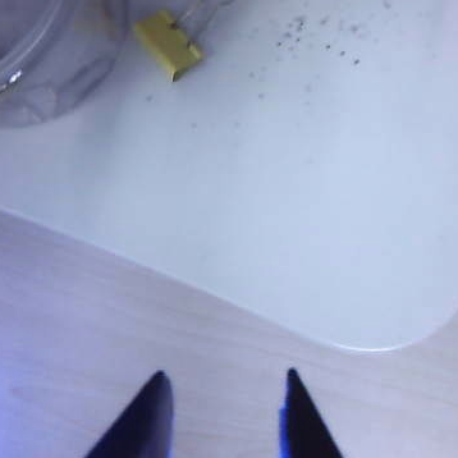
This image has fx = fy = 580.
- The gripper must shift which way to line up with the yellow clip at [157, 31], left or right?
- Left
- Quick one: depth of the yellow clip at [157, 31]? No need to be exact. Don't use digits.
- Twenty-three centimetres
